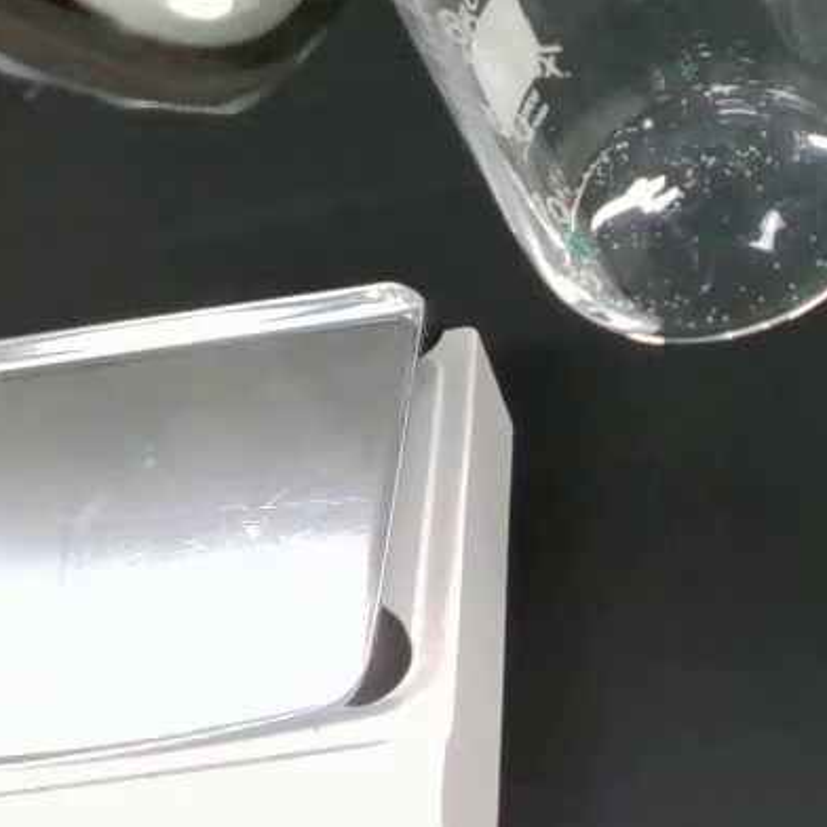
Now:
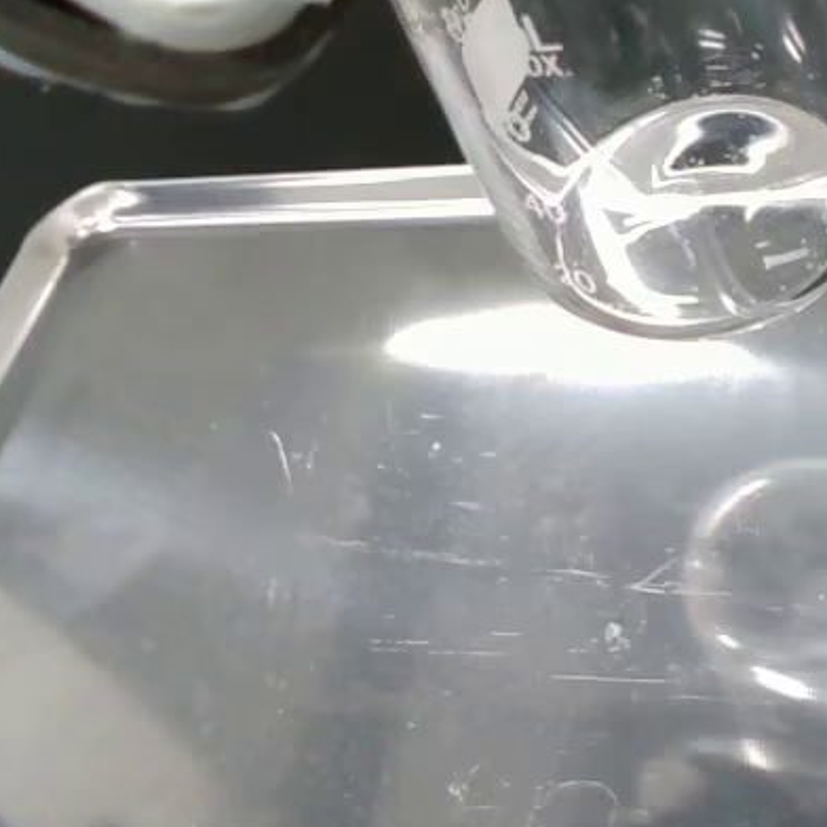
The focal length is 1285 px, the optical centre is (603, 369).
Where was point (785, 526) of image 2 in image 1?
[340, 469]
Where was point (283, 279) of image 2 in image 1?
[43, 395]
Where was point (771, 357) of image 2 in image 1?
[336, 394]
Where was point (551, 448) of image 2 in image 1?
[211, 455]
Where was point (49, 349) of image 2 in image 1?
out of view
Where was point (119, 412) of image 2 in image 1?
out of view
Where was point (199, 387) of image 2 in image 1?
out of view
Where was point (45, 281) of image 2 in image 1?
out of view
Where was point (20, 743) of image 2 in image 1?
out of view
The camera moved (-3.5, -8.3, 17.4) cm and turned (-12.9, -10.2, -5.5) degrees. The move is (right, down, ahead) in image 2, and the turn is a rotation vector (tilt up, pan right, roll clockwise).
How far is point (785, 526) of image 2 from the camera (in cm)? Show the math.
In image 1: (340, 469)
Lens distortion: small
With the camera's turn undone = (340, 469) rotated by (12.9, 10.2, 5.5) degrees = (577, 164)
Disparity in y = 164 − 526 = -362 px
Pixels from centre = 164 − 369 = -205 px
Depth = (focal length × move down − pixels from centre × move ahead) ÷ disparity = (1285 × (-8.3) − (-205) × 17.4) ÷ (-362) = (-10665.5 − (-3567)) ÷ (-362) = -7098.5 ÷ (-362) = 19.6 cm
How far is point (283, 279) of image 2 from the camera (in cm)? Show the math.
In image 1: (43, 395)
Lens distortion: small
With the camera's turn undone = (43, 395) rotated by (12.9, 10.2, 5.5) degrees = (302, 67)
Disparity in y = 67 − 279 = -212 px
Pixels from centre = 67 − 369 = -302 px
Depth = (focal length × move down − pixels from centre × move ahead) ÷ disparity = (1285 × (-8.3) − (-302) × 17.4) ÷ (-212) = (-10665.5 − (-5254.8)) ÷ (-212) = -5410.7 ÷ (-212) = 25.5 cm
